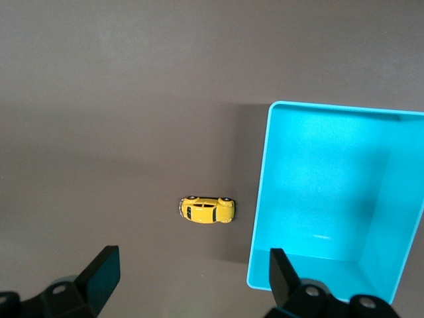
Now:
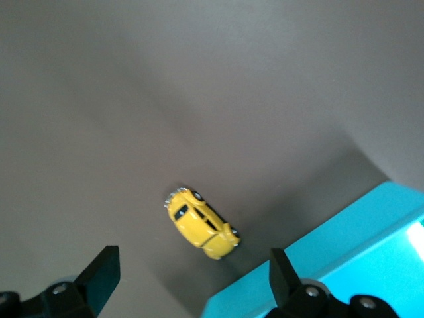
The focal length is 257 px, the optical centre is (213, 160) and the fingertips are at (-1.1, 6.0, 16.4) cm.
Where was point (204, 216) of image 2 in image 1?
[201, 204]
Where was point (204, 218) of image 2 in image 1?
[202, 205]
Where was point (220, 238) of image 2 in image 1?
[221, 208]
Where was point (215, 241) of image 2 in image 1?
[220, 212]
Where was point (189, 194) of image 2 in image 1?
[187, 200]
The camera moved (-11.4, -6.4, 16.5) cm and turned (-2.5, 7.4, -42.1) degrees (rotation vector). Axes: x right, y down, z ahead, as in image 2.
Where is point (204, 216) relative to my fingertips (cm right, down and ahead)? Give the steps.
Match in image 1: (201, 204)
Lens distortion: small
Corrected for the turn = (201, 204) rotated by (2.5, -7.4, 42.1) degrees = (147, 163)
Shift in x = 147 − 204 = -57 px
Pixels from centre = 147 − 213 = -66 px
Depth = (focal length × move right − pixels from centre × move ahead) / shift = (257 × (-11.4) − (-66) × 16.5) / (-57) = (-2929.8 − (-1089)) / (-57) = -1840.8 / (-57) = 32.3 cm
Right of the camera = (x − centre x) × depth / focal length = (204 − 213) × 32.3 / 257 = -1.1 cm
Down from the camera = (y − centre y) × depth / focal length = (216 − 160) × 32.3 / 257 = 7.0 cm
Offset = (right, down, depth) − fingertips = (-1.1, 7.0, 32.3) − (-1.1, 6.0, 16.4) = (0.0, 1.0, 15.9) cm
Between the fingers? no
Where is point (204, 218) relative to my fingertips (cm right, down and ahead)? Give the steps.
Match in image 1: (202, 205)
Lens distortion: small
Corrected for the turn = (202, 205) rotated by (2.5, -7.4, 42.1) degrees = (147, 164)
Shift in x = 147 − 204 = -57 px
Pixels from centre = 147 − 213 = -66 px
Depth = (focal length × move right − pixels from centre × move ahead) / shift = (257 × (-11.4) − (-66) × 16.5) / (-57) = (-2929.8 − (-1089)) / (-57) = -1840.8 / (-57) = 32.3 cm
Right of the camera = (x − centre x) × depth / focal length = (204 − 213) × 32.3 / 257 = -1.1 cm
Down from the camera = (y − centre y) × depth / focal length = (218 − 160) × 32.3 / 257 = 7.3 cm
Offset = (right, down, depth) − fingertips = (-1.1, 7.3, 32.3) − (-1.1, 6.0, 16.4) = (0.0, 1.3, 15.9) cm
Between the fingers? no
